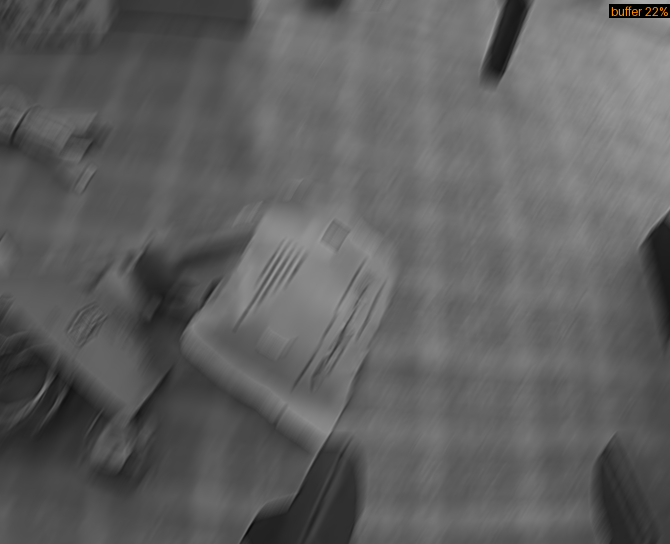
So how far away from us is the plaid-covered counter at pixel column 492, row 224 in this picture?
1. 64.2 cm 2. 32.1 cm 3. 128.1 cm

2

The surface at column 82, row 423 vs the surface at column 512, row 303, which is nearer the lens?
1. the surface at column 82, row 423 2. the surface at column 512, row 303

1

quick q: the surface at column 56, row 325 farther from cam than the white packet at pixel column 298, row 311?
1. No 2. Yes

1

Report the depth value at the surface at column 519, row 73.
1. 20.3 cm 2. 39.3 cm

2

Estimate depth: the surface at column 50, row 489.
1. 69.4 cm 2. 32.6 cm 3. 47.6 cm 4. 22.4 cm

4

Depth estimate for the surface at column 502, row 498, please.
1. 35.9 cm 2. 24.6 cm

2

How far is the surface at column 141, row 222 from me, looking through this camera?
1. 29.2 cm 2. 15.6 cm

1

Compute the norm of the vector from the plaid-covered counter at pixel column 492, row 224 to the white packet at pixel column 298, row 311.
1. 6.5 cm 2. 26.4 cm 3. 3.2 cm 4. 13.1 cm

4

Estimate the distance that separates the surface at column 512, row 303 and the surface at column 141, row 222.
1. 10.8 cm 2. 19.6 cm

2

